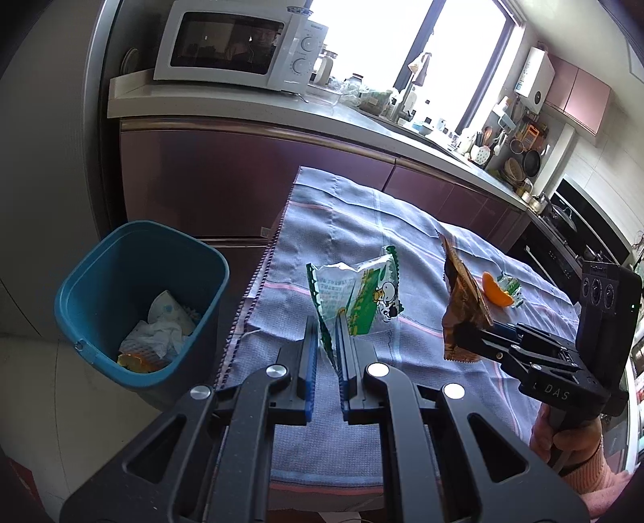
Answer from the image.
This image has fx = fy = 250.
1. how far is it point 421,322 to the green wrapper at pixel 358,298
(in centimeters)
Around 15.1 cm.
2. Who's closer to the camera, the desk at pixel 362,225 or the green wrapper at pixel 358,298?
Looks like the green wrapper.
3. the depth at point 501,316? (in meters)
Approximately 0.316 m.
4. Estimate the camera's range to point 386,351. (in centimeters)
It's about 20.3 cm away.
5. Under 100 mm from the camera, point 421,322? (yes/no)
No
